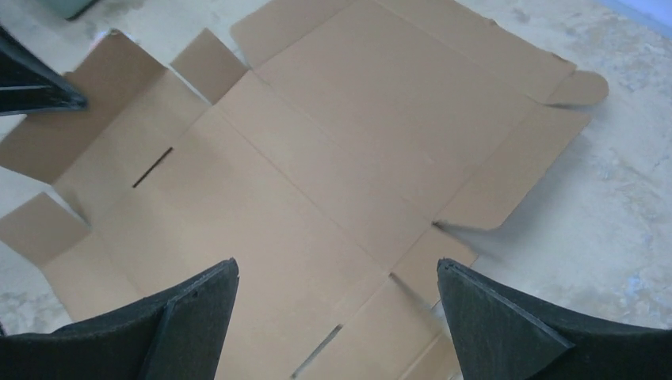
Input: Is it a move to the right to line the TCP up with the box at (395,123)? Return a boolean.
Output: True
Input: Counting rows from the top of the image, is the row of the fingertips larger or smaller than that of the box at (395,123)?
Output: Larger
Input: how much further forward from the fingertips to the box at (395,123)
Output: ~22.6 centimetres
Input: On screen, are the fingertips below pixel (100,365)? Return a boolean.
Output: False
